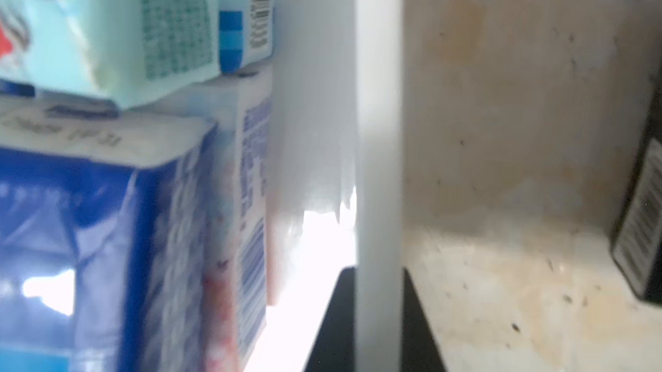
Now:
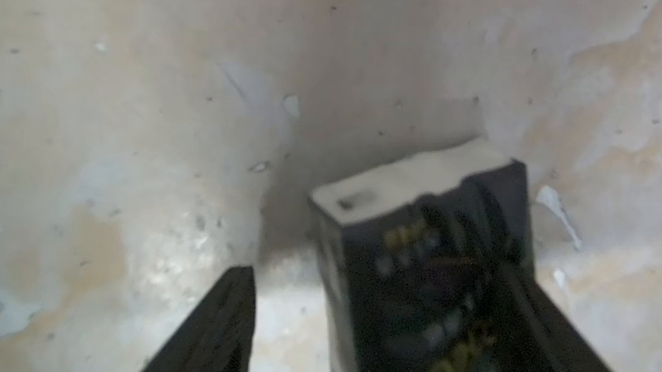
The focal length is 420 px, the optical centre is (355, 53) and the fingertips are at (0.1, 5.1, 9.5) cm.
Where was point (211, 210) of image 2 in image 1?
[568, 24]
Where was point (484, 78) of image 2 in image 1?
out of view
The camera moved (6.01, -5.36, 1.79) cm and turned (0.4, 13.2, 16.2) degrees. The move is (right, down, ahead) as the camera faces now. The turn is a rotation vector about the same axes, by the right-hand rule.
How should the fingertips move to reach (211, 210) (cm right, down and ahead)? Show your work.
Same point in image 1: (568, 24)
Lens distortion: small
With the camera's turn undone = (568, 24) rotated by (-0.4, -13.2, -16.2) degrees = (444, -12)
Disparity in x = 444 - 211 = 233 px
Pixels from centre = 444 - 355 = 89 px
Depth = (focal length × move right - pixels from centre × move ahead) / disparity = (420 × 6.01 - 89 × 1.79) / 233 = (2524.2 - 159.31) / 233 = 2364.89 / 233 = 10.1 cm
Right of the camera ≈ -3.5 cm
Down from the camera ≈ 3.5 cm
Offset = (right, down, depth) - fingertips = (-3.5, 3.5, 10.1) - (0.1, 5.1, 9.5) = (-3.6, -1.6, 0.6) cm
If I closed now, would that point be between the fingertips? maybe
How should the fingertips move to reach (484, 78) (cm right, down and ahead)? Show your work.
Same point in image 1: out of view, so can't triangulate
Depth by eye ≈ 10.3 cm
Right of the camera = (x - centre x) × depth / focal length = (484 - 355) × 10.3 / 420 = 3.2 cm
Down from the camera = (y - centre y) × depth / focal length = (78 - 53) × 10.3 / 420 = 0.6 cm
Offset = (right, down, depth) - fingertips = (3.2, 0.6, 10.3) - (0.1, 5.1, 9.5) = (3.1, -4.5, 0.8) cm
If I closed now, would that point be between the fingertips? no
